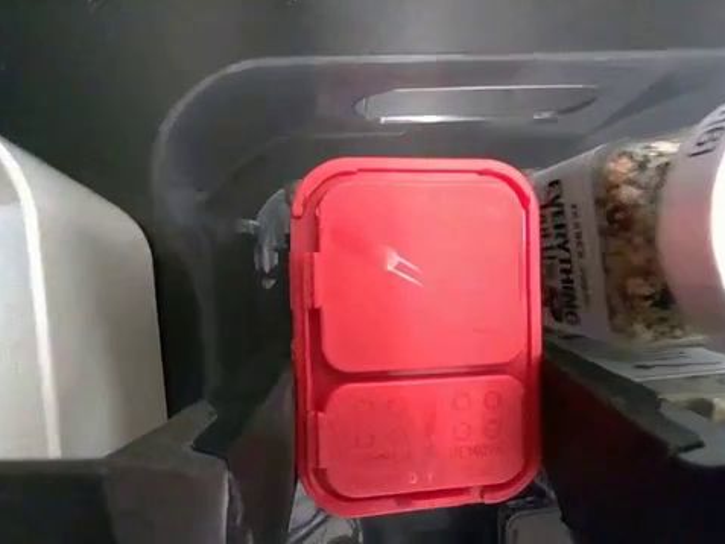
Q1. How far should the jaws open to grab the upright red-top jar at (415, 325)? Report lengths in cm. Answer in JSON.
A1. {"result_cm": 4.5}

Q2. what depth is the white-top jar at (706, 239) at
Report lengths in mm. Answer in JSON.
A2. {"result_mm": 70}

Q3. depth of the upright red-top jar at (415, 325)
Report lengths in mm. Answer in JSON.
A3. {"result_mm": 87}

